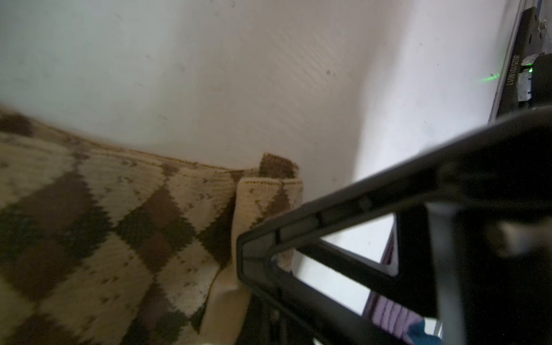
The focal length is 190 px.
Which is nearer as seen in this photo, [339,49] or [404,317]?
[339,49]

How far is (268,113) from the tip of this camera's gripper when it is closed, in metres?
0.081

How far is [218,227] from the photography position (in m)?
0.092

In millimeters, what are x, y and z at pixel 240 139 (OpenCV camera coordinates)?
(-18, -16, 98)

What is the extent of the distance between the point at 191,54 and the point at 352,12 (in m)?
0.108

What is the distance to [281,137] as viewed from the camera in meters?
0.108

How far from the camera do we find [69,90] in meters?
0.068

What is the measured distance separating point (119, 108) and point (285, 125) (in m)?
0.075

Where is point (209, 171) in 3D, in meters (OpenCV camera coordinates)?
(-0.030, 0.000, 0.088)

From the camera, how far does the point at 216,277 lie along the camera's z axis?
0.309 ft

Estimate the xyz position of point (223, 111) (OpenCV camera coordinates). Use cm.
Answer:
(-2.5, -2.8, 9.3)

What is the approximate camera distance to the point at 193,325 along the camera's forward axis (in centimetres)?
9.0

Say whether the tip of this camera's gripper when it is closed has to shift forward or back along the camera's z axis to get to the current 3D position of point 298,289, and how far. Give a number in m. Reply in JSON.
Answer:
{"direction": "back", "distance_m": 0.024}

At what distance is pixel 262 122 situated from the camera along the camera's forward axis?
0.337 feet

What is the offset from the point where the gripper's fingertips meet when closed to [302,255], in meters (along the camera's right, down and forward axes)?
(0.018, -0.001, 0.029)

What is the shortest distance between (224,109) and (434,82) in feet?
0.659

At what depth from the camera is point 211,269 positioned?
0.092 meters

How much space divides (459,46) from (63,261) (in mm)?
330

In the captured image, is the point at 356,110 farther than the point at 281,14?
Yes

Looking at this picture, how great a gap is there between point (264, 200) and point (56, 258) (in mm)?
75

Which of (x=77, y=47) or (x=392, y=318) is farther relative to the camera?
(x=392, y=318)

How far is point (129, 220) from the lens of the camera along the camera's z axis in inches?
2.95

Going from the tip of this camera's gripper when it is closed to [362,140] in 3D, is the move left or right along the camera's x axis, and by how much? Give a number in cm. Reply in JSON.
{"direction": "right", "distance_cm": 6.4}

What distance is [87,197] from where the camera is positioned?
6.9cm

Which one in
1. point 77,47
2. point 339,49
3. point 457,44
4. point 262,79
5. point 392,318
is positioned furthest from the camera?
point 457,44

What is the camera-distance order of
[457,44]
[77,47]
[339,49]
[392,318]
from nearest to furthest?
[77,47] → [339,49] → [392,318] → [457,44]

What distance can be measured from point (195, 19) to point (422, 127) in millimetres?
194
